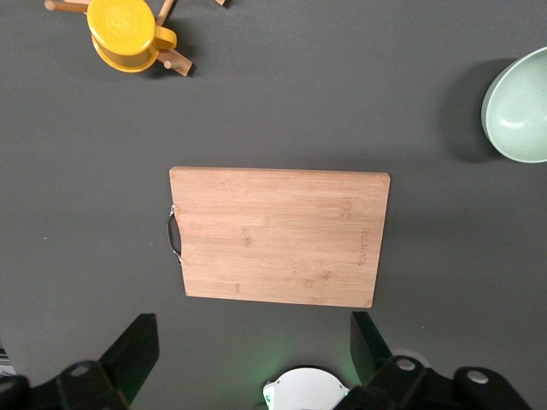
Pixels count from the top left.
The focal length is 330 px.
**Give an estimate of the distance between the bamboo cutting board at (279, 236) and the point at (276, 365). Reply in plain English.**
Best guess: 29.6 cm.

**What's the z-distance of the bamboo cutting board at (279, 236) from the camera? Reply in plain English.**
I'd say 53.1 cm.

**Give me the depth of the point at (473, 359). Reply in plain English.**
60.6 cm.

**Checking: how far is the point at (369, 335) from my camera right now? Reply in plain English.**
I'd estimate 12.5 cm.

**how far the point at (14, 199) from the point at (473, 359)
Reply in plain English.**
That's roughly 86.9 cm.

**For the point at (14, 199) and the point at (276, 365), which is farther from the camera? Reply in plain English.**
The point at (276, 365) sits farther back.

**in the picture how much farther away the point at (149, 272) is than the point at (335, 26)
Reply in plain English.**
Roughly 17.8 cm.

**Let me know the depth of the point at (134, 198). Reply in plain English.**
It's about 54.5 cm away.

